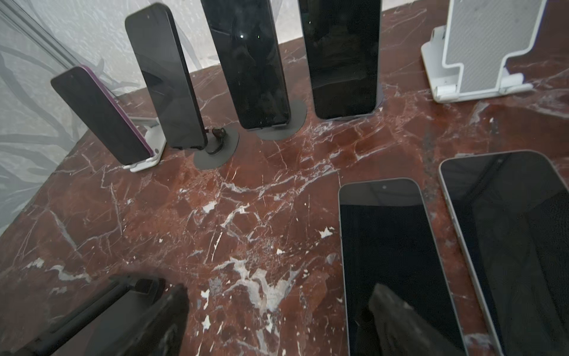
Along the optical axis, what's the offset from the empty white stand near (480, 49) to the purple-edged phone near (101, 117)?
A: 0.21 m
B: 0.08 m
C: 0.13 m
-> C: 0.13 m
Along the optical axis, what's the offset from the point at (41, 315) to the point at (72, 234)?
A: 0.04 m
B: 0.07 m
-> B: 0.07 m
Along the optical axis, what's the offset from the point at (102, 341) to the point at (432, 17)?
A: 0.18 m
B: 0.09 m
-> B: 0.09 m
